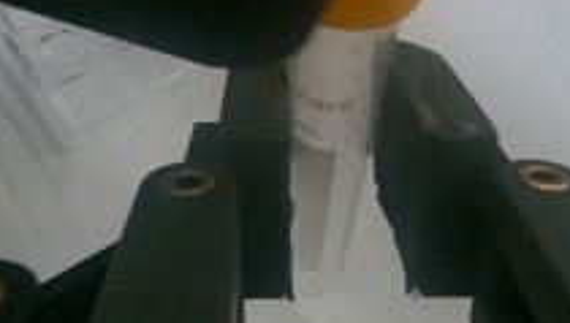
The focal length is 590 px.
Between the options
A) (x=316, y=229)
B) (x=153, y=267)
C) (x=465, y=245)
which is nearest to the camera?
(x=153, y=267)

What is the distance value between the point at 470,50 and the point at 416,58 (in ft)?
0.528

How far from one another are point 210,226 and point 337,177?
0.122 feet

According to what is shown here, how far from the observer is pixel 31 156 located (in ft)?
0.709

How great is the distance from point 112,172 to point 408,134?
0.151 metres

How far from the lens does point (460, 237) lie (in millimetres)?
81

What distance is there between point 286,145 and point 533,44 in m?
0.200

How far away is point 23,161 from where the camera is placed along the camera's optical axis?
0.215 metres

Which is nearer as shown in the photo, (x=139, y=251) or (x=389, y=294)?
(x=139, y=251)

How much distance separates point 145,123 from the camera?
223mm

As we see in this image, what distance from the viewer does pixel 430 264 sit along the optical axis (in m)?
0.083

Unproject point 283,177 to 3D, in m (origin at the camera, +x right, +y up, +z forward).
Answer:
(0.000, -0.002, 0.078)

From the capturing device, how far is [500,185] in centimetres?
7.3

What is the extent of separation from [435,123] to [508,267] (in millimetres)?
20

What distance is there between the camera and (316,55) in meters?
0.080

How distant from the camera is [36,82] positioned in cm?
19.4

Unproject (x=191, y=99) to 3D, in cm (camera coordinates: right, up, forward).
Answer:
(-3.6, 2.5, 22.9)

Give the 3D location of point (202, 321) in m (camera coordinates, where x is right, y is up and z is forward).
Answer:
(-0.007, -0.014, 0.055)

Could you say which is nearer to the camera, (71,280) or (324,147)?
(71,280)

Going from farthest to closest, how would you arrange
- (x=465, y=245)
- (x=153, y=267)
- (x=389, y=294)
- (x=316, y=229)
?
(x=389, y=294), (x=316, y=229), (x=465, y=245), (x=153, y=267)

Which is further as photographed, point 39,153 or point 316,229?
point 39,153

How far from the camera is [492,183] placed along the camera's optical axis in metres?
0.075
